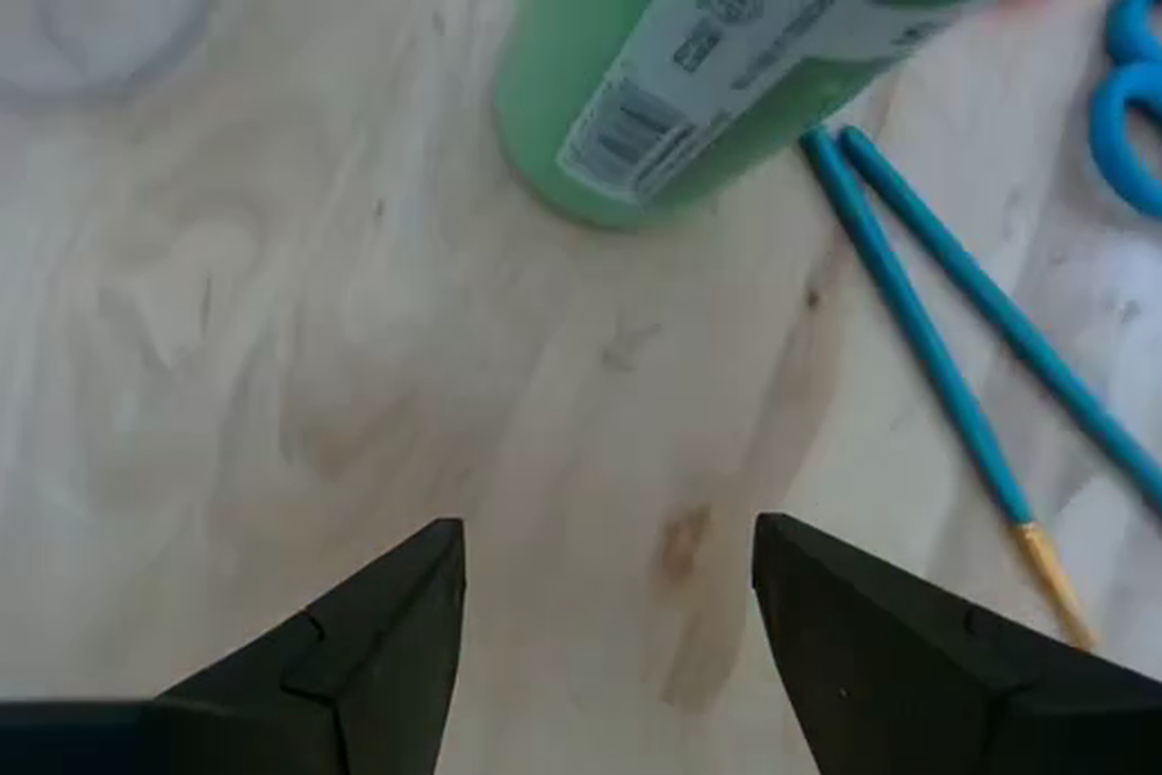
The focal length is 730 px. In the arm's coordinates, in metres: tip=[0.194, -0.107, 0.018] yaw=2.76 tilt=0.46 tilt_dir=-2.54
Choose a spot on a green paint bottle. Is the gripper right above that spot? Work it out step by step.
Green paint bottle: pixel (657, 90)
Where the gripper would land: (543, 515)
Gap right in the image ≈ 0.002 m
Gap up in the image ≈ 0.061 m
Image right, in the arm's axes = (cos(yaw), sin(yaw)) = (cos(2.76), sin(2.76)) = (-0.928, 0.372)
Image up, in the arm's axes = (-sin(yaw), cos(yaw)) = (-0.372, -0.928)
Move = gap right × image right + gap up × image up = 0.002 × (-0.928, 0.372) + 0.061 × (-0.372, -0.928) = (-0.025, -0.056) m
New position = tip + move = (0.194, -0.107) + (-0.025, -0.056) = (0.169, -0.163) m
Length of the move = √((-0.025)² + (-0.056)²) = 0.061 m
Lined up (within 0.02 m)? 0.061 ≥ 0.02, so no
